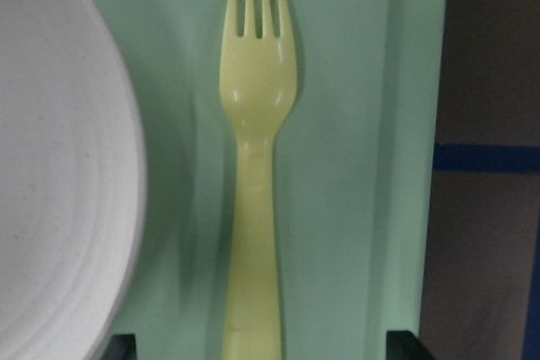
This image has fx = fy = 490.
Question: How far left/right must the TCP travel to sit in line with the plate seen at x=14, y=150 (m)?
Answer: Left by 0.083m

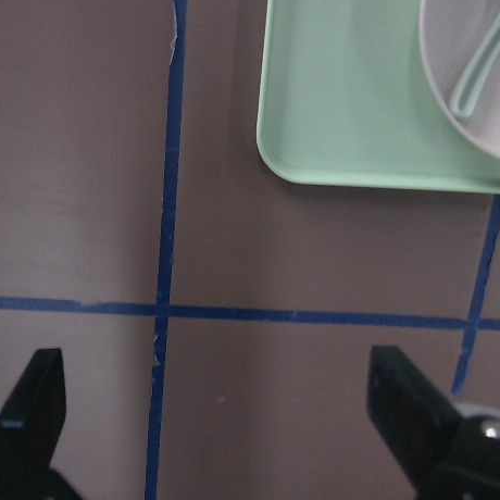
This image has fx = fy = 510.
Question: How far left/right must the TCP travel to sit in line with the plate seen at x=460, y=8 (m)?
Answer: Right by 0.166m

